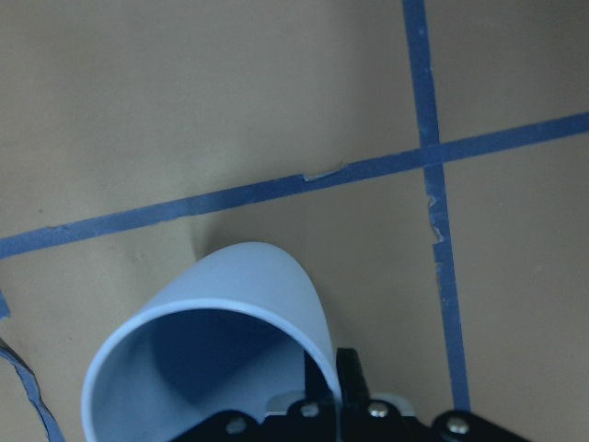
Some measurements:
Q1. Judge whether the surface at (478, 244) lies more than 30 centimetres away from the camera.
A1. No

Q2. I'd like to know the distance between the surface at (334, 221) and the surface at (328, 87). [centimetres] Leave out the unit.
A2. 6.6

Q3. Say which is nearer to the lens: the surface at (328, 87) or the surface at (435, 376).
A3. surface at (328, 87)

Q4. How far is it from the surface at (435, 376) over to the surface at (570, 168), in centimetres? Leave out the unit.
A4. 13.3

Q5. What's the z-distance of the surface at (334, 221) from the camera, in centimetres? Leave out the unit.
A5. 21.9

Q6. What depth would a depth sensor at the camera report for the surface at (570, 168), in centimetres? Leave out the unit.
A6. 21.4

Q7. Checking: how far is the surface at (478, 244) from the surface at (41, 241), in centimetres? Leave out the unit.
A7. 22.6

